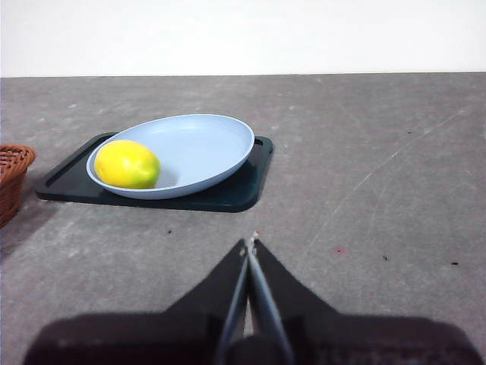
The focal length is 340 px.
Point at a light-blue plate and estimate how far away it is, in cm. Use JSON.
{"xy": [200, 148], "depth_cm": 44.9}
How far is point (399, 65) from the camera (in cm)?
70.3
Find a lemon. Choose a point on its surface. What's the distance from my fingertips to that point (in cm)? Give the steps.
Where the fingertips would meet: pixel (251, 263), depth: about 12.3 cm
Lemon: pixel (125, 163), depth: about 34.7 cm
Forward = object depth - fingertip depth = 34.7 - 12.3 = 22.4 cm
Right of the fingertips: about -12.6 cm
Down from the fingertips: about -4.7 cm
Total distance = sqrt(forward^2 + right^2 + down^2) = sqrt(22.4^2 + (-12.6)^2 + (-4.7)^2) = 26.1 cm
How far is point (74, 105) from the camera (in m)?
0.662
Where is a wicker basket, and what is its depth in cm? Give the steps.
Position in the image: (16, 156)
Edges: (17, 144), (17, 211)
Apparent span = 211 - 144 = 67 px
Physical span: about 7.1 cm
Distance from the camera = focal length * physical span / apparent span = 340 * 7.1 / 67 = 36.0 cm
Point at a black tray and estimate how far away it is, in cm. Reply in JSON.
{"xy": [68, 182], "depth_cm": 41.1}
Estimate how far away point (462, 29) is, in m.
0.650
